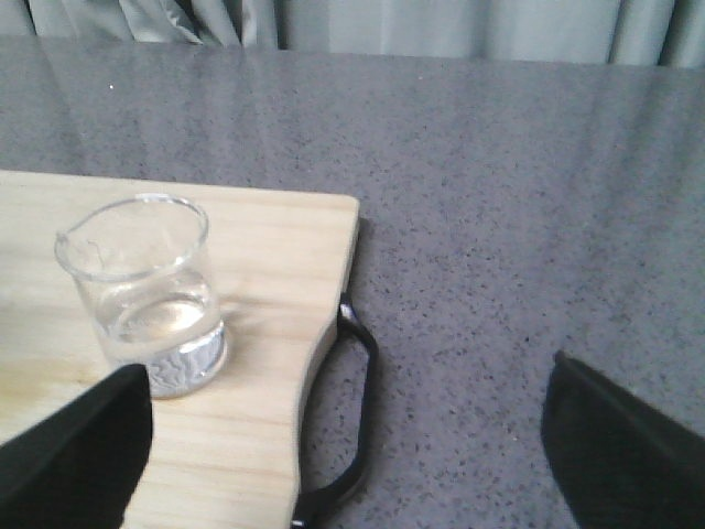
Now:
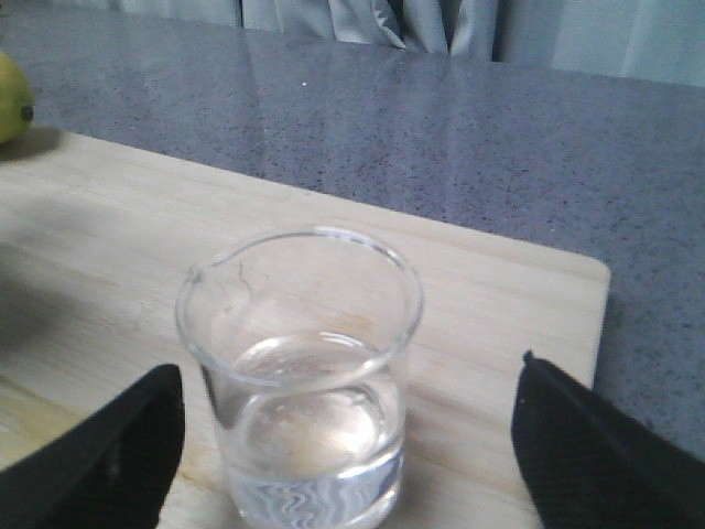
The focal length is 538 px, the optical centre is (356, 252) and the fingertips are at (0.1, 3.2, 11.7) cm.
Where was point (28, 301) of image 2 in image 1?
out of view
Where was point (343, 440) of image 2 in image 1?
[181, 324]
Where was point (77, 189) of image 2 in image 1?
out of view
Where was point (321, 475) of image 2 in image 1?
[171, 349]
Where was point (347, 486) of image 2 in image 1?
[191, 353]
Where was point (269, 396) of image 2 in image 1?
[131, 311]
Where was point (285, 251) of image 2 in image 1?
[117, 218]
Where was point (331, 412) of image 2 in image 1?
[171, 314]
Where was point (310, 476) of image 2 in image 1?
[164, 351]
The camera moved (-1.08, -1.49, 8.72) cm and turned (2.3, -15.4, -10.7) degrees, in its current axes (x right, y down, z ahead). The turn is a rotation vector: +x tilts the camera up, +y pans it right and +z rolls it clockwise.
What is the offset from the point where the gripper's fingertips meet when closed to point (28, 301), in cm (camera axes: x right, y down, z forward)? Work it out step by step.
Same point in image 1: out of view, so can't triangulate
Depth by eye ≈ 19.7 cm
Right of the camera = (x − centre x) × depth / focal length = (28 − 356) × 19.7 / 538 = -12.0 cm
Down from the camera = (y − centre y) × depth / focal length = (301 − 252) × 19.7 / 538 = 1.8 cm
From the fingertips = (right, down, depth) − fingertips = (-12.0, 1.8, 19.7) − (0.1, 3.2, 11.7) = (-12.1, -1.4, 8.0) cm
Between the fingers? no
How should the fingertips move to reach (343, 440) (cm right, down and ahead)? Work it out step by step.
Same point in image 1: (181, 324)
Lens distortion: small
Corrected for the turn = (181, 324) rotated by (-2.3, 15.4, 10.7) degrees = (319, 323)
Parallax in y = 323 − 440 = -117 px
Pixels from centre = 323 − 252 = 71 px
Depth = (focal length × move down − pixels from centre × move ahead) / parallax = (538 × (-1.49) − 71 × 8.72) / (-117) = (-801.62 − 619.12) / (-117) = -1420.74 / (-117) = 12.1 cm
Right of the camera = (x − centre x) × depth / focal length = (343 − 356) × 12.1 / 538 = -0.3 cm
Down from the camera = (y − centre y) × depth / focal length = (440 − 252) × 12.1 / 538 = 4.2 cm
From the fingertips = (right, down, depth) − fingertips = (-0.3, 4.2, 12.1) − (0.1, 3.2, 11.7) = (-0.4, 1.0, 0.4) cm
Between the fingers? maybe
